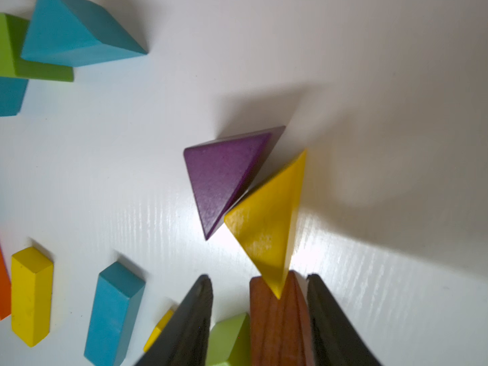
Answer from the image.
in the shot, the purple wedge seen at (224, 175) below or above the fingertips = above
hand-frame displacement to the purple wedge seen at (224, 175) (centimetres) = left 1.3 / up 4.0 / forward 2.0
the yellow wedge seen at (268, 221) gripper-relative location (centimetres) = right 0.5 / up 2.5 / forward 1.1
